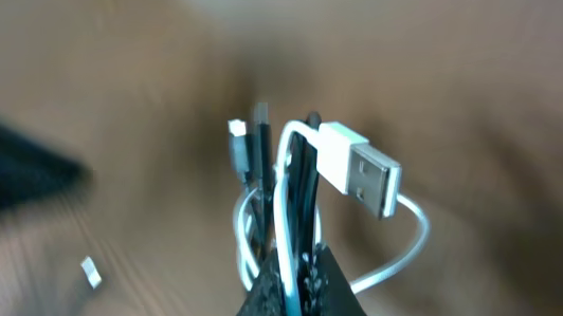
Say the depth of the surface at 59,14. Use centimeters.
Approximately 60.2 cm.
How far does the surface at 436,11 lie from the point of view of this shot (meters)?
The surface at 436,11 sits about 0.221 m away.
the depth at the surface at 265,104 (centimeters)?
Roughly 27.1 cm from the viewpoint.
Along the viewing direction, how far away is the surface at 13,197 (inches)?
The depth is 7.0 in.
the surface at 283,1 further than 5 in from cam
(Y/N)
Y
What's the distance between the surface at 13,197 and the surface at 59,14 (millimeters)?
approx 560 mm
